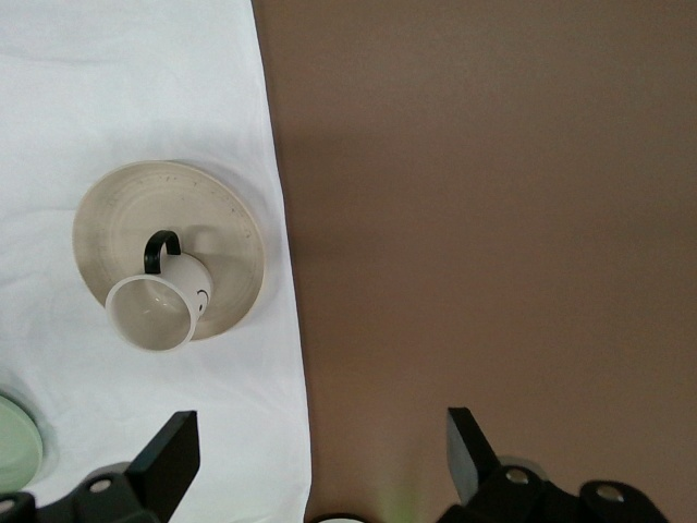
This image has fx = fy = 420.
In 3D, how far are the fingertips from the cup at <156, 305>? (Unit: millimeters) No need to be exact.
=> 442 millimeters
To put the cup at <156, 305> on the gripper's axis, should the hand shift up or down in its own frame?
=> down
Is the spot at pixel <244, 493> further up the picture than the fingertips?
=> no
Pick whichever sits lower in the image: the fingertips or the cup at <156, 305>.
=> the fingertips
